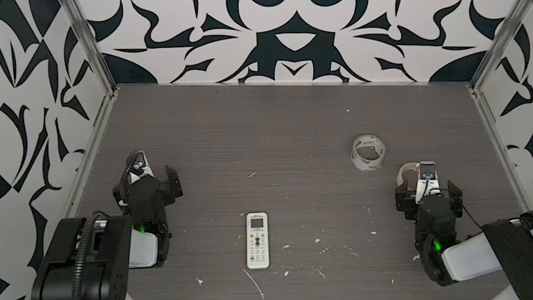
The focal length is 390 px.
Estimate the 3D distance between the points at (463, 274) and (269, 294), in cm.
39.5
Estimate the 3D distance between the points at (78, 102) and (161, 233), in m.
0.562
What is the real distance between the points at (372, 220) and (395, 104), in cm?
43.6
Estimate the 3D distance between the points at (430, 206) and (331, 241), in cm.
26.6
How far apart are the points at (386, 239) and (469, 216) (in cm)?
19.2
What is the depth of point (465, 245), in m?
0.640
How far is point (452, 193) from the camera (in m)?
0.856
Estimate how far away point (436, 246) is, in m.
0.743
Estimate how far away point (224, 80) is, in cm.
126.7
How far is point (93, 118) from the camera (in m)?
1.207
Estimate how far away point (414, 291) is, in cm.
85.0
